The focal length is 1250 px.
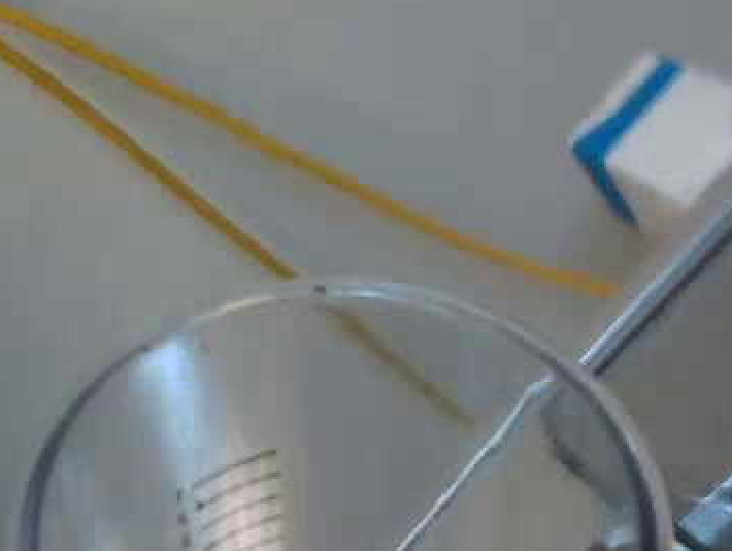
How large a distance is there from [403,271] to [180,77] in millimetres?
233

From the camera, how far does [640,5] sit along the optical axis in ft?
3.254

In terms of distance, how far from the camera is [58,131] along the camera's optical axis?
3.193ft

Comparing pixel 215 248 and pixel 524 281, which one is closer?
pixel 524 281

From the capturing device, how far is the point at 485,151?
1.004m

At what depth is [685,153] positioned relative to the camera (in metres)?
0.755

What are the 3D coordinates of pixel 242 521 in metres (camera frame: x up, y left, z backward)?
(-0.029, 0.014, -0.144)

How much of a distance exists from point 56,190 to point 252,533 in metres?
0.878

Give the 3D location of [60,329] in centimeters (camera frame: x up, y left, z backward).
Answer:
(-4.4, 25.4, -103.0)

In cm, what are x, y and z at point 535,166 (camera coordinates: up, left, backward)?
(8.2, -12.7, -95.9)

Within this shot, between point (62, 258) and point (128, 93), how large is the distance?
0.469 feet

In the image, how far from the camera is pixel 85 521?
0.383 ft

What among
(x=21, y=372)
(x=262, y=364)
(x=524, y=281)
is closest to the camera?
(x=262, y=364)

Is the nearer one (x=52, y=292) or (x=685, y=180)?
(x=685, y=180)

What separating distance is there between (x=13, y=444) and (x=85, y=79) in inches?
12.55

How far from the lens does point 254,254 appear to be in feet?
3.521

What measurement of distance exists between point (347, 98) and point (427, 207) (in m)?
0.120

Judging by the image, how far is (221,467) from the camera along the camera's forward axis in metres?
0.138

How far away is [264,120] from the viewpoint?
1.036 meters

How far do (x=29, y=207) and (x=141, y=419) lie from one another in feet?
2.938

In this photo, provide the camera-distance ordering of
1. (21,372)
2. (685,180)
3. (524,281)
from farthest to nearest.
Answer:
(21,372) → (524,281) → (685,180)

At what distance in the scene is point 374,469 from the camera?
15.1 cm

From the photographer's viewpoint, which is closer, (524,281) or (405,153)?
(524,281)
